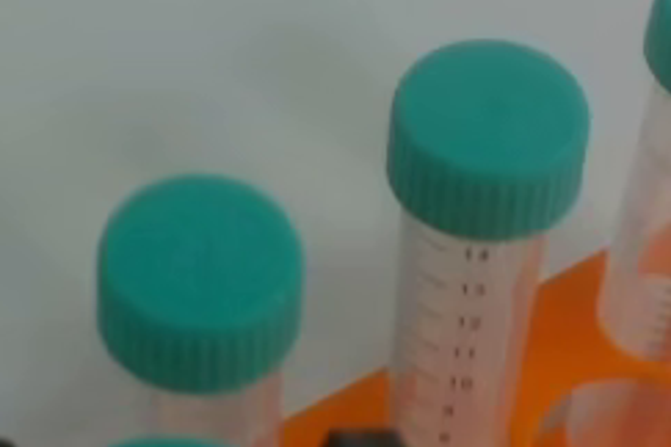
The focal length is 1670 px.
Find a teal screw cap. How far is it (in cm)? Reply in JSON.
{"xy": [197, 257], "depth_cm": 20.1}
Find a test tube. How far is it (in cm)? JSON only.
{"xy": [490, 114], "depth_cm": 20.8}
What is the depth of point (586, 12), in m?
0.405
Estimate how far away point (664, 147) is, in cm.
23.4
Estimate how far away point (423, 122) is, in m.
0.208
